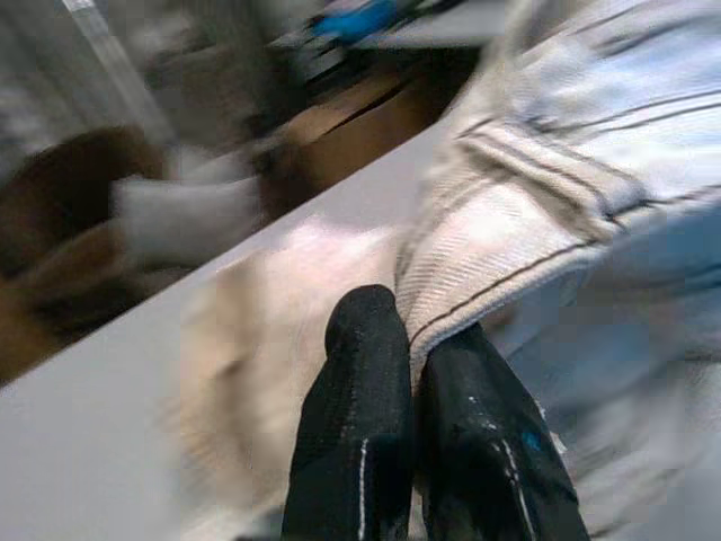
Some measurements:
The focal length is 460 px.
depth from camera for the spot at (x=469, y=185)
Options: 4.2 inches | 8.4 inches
4.2 inches
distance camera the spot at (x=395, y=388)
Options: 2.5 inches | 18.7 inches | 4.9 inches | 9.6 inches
2.5 inches
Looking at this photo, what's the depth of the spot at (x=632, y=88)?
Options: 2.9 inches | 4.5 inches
4.5 inches
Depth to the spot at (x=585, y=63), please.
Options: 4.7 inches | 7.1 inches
4.7 inches
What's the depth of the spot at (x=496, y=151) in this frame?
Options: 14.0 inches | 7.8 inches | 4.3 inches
4.3 inches
